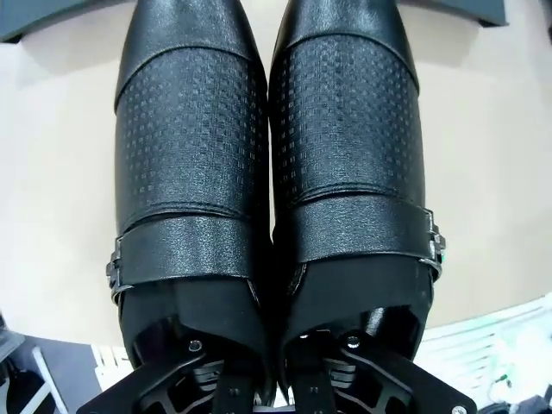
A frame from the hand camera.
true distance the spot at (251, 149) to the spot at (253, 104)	2 cm
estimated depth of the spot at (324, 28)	11 cm
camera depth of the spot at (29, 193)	30 cm
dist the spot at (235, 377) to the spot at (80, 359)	161 cm
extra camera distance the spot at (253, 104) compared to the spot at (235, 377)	3 cm
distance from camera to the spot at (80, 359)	121 cm
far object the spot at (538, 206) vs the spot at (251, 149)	the spot at (538, 206)
